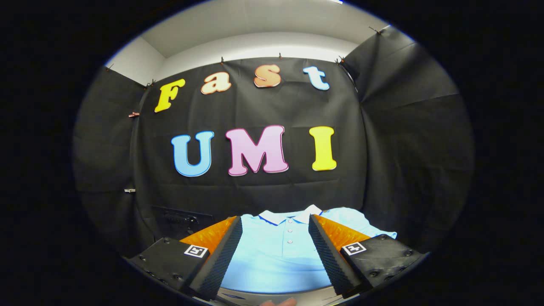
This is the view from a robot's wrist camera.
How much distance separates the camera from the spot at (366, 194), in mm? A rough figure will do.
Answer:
812 millimetres
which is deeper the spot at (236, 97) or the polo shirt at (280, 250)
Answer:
the spot at (236, 97)
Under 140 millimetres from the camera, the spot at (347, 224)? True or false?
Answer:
false
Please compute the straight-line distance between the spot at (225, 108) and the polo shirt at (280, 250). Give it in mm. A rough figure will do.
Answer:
905 millimetres
